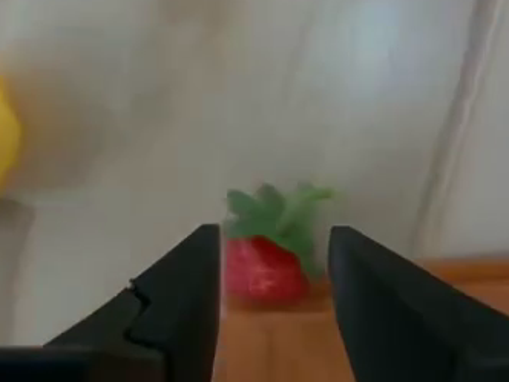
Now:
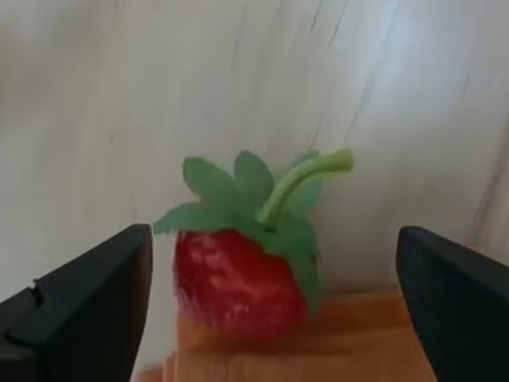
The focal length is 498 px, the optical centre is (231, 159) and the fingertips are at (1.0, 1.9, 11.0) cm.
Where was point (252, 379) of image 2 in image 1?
[276, 330]
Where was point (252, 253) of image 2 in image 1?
[273, 250]
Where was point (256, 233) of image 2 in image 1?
[276, 237]
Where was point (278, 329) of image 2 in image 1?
[291, 297]
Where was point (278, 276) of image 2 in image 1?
[290, 264]
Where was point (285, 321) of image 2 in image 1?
[296, 292]
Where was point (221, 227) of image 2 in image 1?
[253, 234]
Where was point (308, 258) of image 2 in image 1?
[309, 252]
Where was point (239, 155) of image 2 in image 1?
[262, 187]
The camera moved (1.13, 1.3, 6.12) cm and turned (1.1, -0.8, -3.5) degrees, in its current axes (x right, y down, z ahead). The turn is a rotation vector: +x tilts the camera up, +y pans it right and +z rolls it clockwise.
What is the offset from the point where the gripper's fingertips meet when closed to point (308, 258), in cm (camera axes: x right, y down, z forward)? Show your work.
Same point in image 1: (309, 252)
Lens distortion: small
With the camera's turn undone = (309, 252) rotated by (-1.1, 0.8, 3.5) degrees = (310, 267)
Shift in y = 267 - 258 = 9 px, too small to triangulate
Estimated depth ≈ 9.9 cm
Right of the camera = (x - centre x) · depth / focal length = (308 - 231) · 9.9 / 498 = 1.5 cm
Down from the camera = (y - centre y) · depth / focal length = (258 - 159) · 9.9 / 498 = 2.0 cm
Offset = (right, down, depth) - fingertips = (1.5, 2.0, 9.9) - (1.0, 1.9, 11.0) = (0.5, 0.1, -1.1) cm
Would the fingertips close on that exact spot? yes
